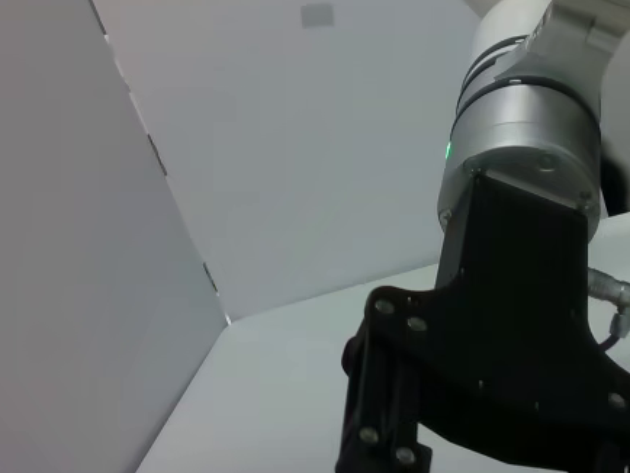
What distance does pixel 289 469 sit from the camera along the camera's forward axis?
2.059 feet

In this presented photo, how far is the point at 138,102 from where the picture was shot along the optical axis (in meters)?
0.895

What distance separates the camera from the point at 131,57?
883mm

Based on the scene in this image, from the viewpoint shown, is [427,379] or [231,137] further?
[231,137]

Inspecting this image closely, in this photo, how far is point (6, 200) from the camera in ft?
2.138

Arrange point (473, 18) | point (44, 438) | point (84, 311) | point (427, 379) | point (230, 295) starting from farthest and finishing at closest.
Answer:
point (230, 295) → point (473, 18) → point (84, 311) → point (44, 438) → point (427, 379)

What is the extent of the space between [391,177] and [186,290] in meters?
0.236

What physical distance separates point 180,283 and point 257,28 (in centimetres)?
26.0

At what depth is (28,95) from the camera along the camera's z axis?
718mm

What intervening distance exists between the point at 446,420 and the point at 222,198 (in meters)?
0.701

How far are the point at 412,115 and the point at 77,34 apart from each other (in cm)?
32.1

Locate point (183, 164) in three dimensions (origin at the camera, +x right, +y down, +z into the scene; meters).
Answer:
(-0.134, -0.074, 0.914)

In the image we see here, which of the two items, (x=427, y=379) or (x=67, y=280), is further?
(x=67, y=280)

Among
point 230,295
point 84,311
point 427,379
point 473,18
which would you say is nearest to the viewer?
point 427,379

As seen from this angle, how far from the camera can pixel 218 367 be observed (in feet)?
2.801

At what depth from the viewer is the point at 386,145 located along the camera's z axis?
88.3cm

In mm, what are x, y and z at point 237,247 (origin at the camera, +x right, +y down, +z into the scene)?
(-82, 12, 938)

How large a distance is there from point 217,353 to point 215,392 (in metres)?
0.095

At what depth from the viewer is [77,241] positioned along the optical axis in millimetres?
728

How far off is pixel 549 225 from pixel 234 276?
684 mm

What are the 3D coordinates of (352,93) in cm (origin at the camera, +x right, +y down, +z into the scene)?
(3.6, -14.0, 87.0)

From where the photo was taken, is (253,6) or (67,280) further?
(253,6)

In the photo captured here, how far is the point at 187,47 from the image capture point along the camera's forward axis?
87.5cm
